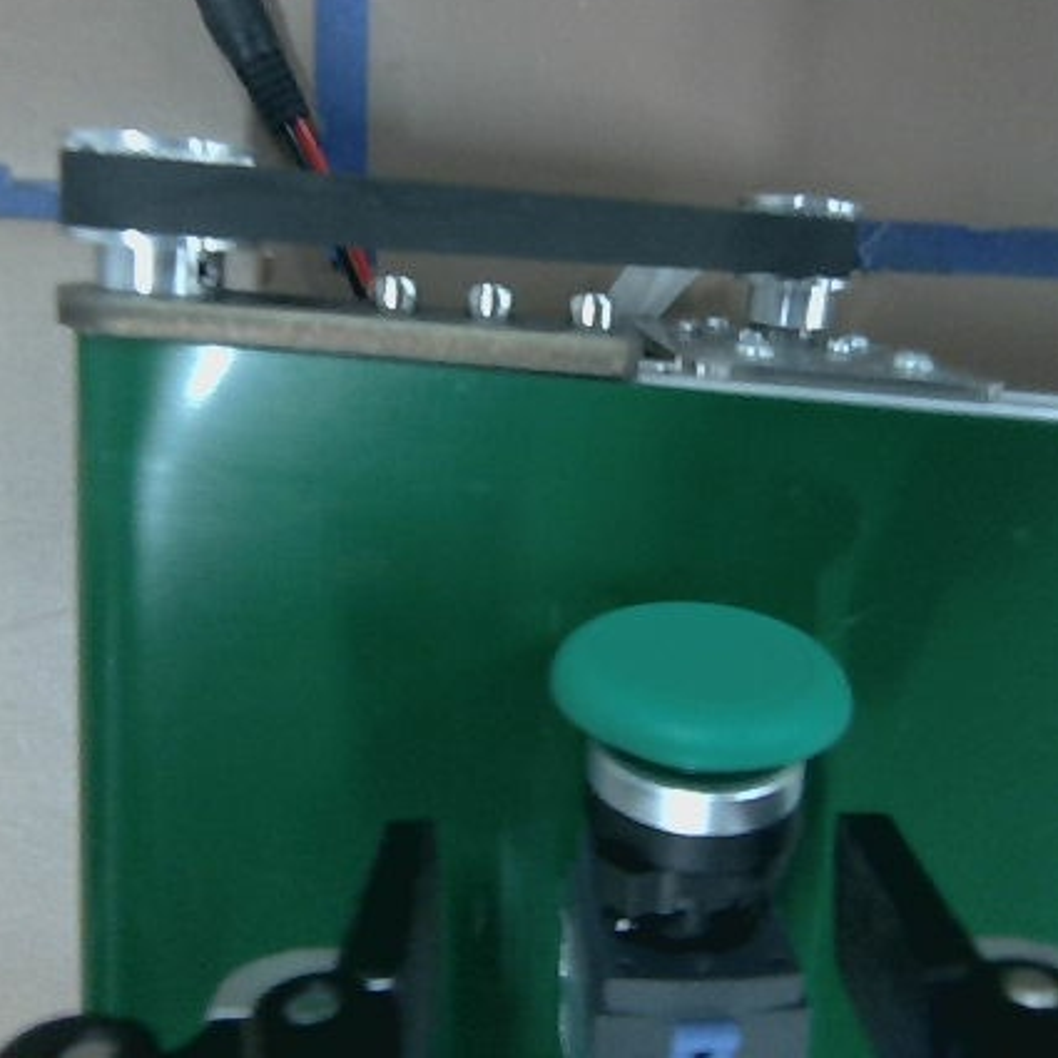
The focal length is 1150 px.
Sanity check: how long is the green-capped button really, in inches? Digits only.
1.6
